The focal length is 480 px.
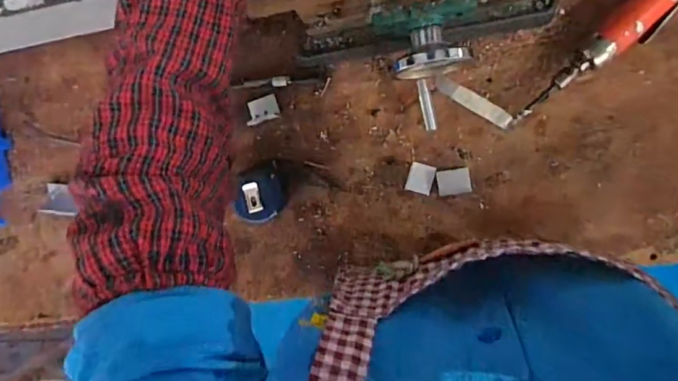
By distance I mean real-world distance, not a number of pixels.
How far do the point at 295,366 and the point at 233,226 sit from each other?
1.274 feet

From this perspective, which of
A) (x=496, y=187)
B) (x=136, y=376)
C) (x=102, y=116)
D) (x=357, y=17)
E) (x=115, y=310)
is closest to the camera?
(x=136, y=376)

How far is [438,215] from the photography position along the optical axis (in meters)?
0.599

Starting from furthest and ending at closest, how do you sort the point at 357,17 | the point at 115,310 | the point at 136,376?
the point at 357,17 → the point at 115,310 → the point at 136,376

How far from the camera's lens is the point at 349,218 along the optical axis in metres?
0.617

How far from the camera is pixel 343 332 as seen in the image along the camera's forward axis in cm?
28.4

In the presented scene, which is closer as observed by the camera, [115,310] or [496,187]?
[115,310]

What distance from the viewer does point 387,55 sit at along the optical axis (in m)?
0.601

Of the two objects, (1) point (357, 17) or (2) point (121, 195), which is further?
(1) point (357, 17)

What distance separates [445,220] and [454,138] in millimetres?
101

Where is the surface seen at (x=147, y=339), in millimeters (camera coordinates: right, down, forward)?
(-100, 78, 254)

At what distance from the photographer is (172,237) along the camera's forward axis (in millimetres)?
281

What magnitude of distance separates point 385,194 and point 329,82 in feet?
0.517

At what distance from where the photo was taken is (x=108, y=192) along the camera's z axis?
0.945 feet

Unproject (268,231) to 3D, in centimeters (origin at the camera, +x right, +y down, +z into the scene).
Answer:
(-9.3, 5.4, 63.4)

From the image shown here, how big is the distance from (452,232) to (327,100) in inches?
8.90

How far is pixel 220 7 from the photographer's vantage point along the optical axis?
0.347m

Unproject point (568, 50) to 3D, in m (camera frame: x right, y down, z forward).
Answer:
(0.263, -0.161, 0.556)

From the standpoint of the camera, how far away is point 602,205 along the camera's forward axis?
572 mm

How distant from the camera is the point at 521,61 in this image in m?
0.577

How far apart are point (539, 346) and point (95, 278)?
0.816 ft

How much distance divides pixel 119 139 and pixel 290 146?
31.6 centimetres

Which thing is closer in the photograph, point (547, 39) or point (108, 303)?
point (108, 303)
